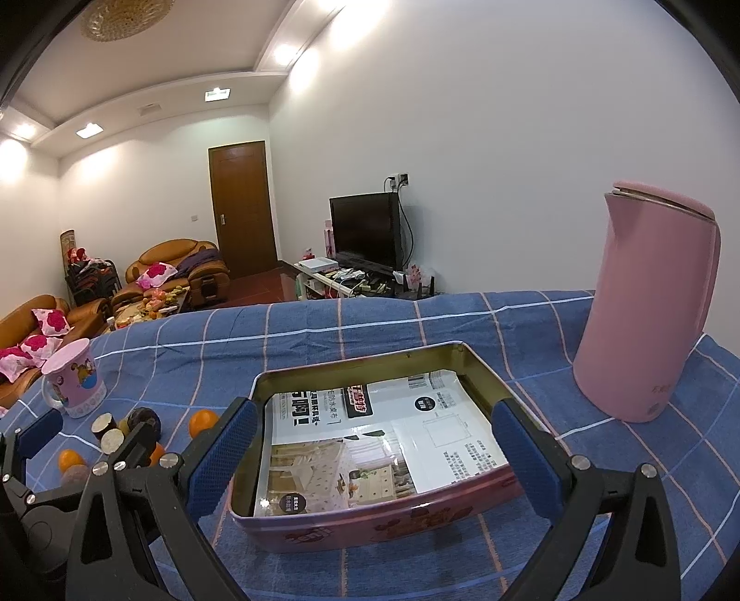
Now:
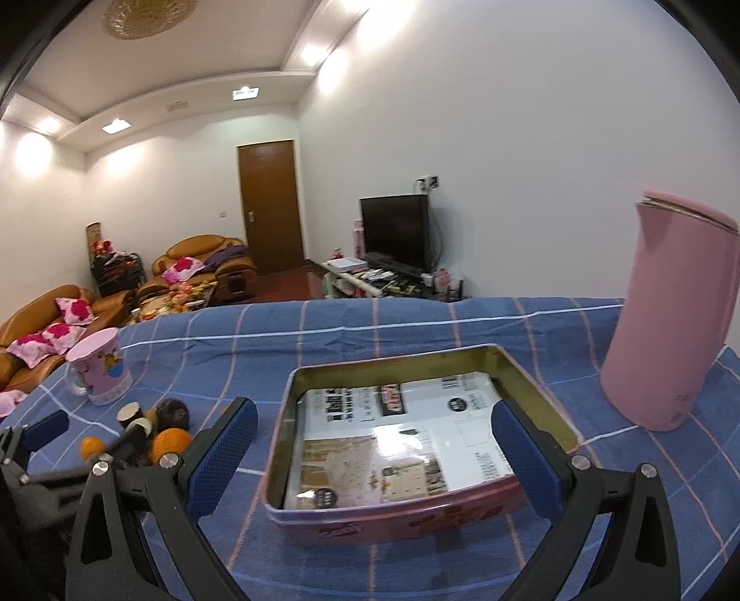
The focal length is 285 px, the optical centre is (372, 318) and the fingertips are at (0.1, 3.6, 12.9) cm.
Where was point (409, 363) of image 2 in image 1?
[375, 363]
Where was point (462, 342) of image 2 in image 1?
[428, 340]
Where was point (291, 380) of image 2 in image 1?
[255, 385]
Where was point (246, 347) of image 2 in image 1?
[213, 353]
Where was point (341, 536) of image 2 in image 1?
[308, 542]
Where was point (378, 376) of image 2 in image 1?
[343, 378]
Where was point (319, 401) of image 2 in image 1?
[286, 404]
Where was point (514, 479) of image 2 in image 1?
[486, 478]
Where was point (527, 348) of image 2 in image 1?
[495, 344]
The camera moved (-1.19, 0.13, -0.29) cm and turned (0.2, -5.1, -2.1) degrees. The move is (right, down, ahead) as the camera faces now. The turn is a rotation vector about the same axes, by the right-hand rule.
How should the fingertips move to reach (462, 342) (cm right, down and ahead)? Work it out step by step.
Same point in image 1: (428, 340)
Lens distortion: small
Without the rotation = (428, 340) rotated by (-0.2, 5.1, 2.1) degrees = (454, 344)
Disparity in x = 454 - 462 = -8 px, too small to triangulate
Estimated depth ≈ 30.1 cm
Right of the camera ≈ 9.9 cm
Down from the camera ≈ 2.7 cm
Offset = (right, down, depth) - fingertips = (9.9, 2.7, 30.1) - (0.1, 3.6, 12.9) = (9.8, -0.9, 17.2) cm
If I closed now, would that point be between the fingertips? no
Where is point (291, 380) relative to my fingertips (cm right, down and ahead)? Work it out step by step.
Same point in image 1: (255, 385)
Lens distortion: too large to triangulate
Estimated depth ≈ 23.7 cm
Right of the camera ≈ -7.1 cm
Down from the camera ≈ 5.4 cm
Offset = (right, down, depth) - fingertips = (-7.1, 5.4, 23.7) - (0.1, 3.6, 12.9) = (-7.2, 1.8, 10.8) cm
If I closed now, would that point be between the fingertips? no
